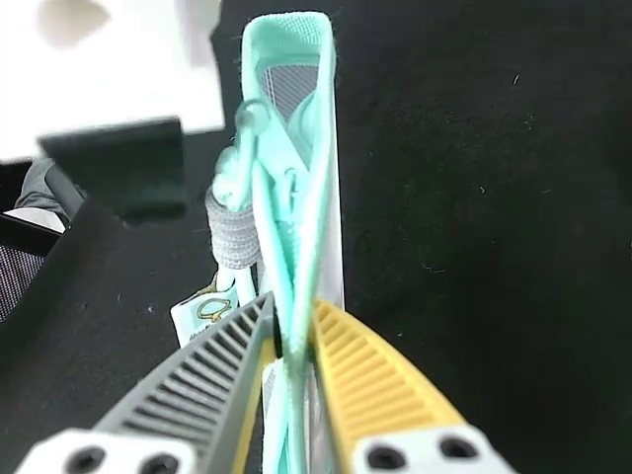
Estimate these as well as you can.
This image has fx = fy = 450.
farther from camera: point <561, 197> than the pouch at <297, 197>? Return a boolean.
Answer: true
